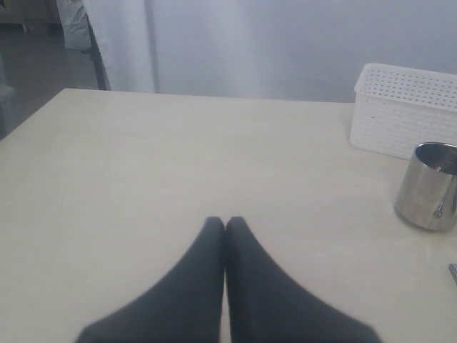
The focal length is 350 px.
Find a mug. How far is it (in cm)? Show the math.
Position in the image: (428, 186)
Edge pixels: (425, 142), (425, 229)
Apparent size = 229 - 142 = 87 px
True size ≈ 9.8 cm
Depth = focal length * true size / apparent size = 350 * 9.8 / 87 = 39.4 cm
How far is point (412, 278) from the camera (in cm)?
34.8
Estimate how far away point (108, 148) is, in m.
0.536
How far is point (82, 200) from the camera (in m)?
0.432
